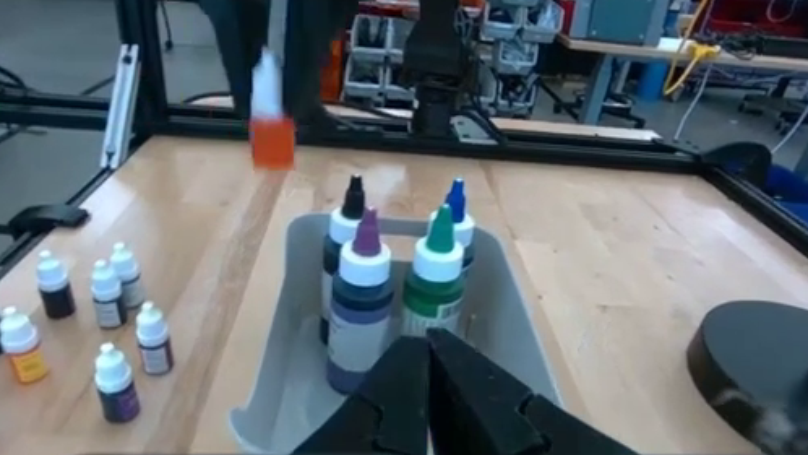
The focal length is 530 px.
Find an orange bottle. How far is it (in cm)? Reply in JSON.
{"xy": [271, 132], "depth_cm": 22.0}
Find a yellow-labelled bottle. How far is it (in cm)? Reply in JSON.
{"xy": [20, 335], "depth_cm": 29.7}
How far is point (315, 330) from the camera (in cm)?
36.7
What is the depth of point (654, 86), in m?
3.56
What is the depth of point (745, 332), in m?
0.36
